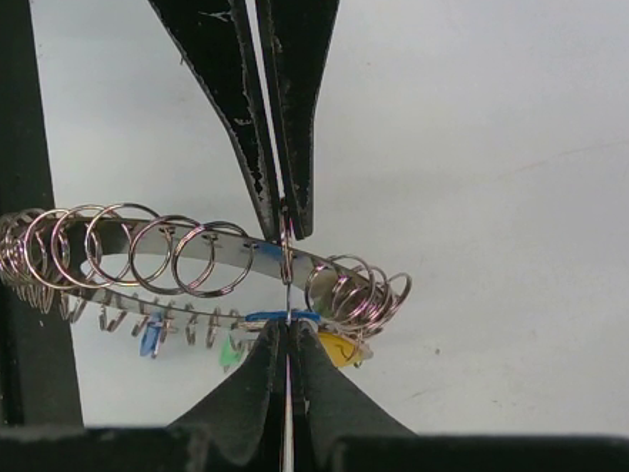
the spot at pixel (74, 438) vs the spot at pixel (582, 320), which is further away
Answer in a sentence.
The spot at pixel (582, 320) is farther.
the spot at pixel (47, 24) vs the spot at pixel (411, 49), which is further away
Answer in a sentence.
The spot at pixel (411, 49) is farther.
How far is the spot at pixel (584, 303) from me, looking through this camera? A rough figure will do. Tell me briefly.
0.46 m from the camera.
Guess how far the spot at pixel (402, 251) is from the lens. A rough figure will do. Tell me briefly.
Roughly 0.43 m.
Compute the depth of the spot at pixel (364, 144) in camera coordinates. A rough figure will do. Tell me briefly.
Close to 0.45 m.
